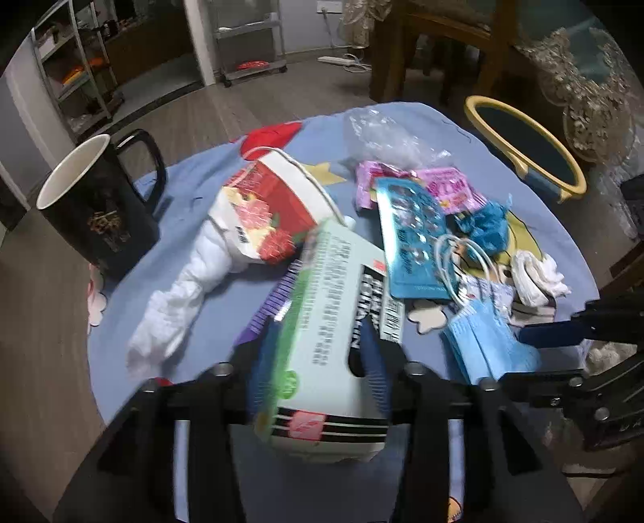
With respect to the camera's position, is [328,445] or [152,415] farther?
[328,445]

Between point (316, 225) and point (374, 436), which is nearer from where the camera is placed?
point (374, 436)

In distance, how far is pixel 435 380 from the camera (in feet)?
0.222

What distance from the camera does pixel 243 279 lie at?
0.180m

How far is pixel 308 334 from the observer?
0.114 meters

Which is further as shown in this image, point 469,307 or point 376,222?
point 376,222

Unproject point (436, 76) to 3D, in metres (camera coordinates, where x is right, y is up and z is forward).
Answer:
(0.718, 1.146, 1.066)

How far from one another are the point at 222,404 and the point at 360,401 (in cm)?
7.0

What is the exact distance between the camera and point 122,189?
0.141 m

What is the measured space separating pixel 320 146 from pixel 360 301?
0.630 feet

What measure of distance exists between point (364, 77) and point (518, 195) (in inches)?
44.00

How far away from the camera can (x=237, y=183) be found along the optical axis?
0.593 feet

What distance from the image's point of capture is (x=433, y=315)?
16.3 centimetres

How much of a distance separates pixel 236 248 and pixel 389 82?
2.674ft

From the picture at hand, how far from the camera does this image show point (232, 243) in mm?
158

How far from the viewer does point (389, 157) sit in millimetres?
205

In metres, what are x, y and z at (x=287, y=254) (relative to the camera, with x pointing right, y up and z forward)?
(-0.021, 0.006, 0.164)

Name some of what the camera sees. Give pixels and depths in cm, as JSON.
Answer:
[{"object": "medicine box", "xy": [326, 322], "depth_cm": 12.1}]
